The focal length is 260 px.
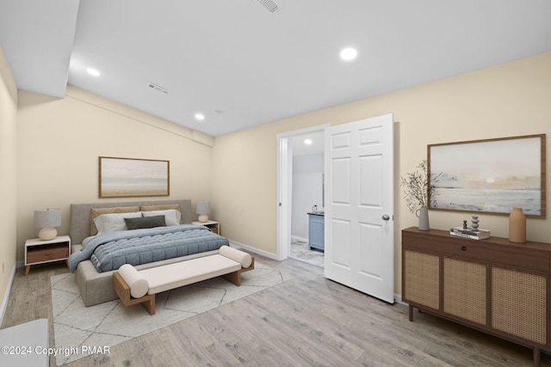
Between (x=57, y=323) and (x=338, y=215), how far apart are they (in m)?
3.23

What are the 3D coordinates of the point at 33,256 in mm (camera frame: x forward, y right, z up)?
(3688, -3500, -1057)

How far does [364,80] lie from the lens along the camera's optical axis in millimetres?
2891

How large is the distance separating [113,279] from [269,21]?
3161 mm

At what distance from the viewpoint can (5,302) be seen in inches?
107

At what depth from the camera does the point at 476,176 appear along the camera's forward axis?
2.44 metres

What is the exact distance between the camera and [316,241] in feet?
16.7

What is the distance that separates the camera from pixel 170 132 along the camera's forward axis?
5559 mm

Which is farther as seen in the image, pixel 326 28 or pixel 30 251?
pixel 30 251

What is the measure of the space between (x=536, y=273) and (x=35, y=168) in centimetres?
626

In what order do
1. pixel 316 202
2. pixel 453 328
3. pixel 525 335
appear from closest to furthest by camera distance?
1. pixel 525 335
2. pixel 453 328
3. pixel 316 202

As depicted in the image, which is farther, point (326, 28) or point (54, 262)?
point (54, 262)

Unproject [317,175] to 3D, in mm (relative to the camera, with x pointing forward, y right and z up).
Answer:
(5707, 933, 173)

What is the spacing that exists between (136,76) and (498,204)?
4.56 m

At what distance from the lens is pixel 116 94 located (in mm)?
4414

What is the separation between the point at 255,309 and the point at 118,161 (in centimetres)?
396

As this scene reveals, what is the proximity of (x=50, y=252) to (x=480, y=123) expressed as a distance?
5739 mm

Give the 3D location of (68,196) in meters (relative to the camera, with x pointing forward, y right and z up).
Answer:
(4.42, -3.59, -0.22)

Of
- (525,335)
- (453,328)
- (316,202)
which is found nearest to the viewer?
(525,335)

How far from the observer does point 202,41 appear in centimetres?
267

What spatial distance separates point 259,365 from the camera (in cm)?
193

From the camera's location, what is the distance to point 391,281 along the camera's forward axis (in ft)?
9.43

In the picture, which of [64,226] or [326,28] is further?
[64,226]
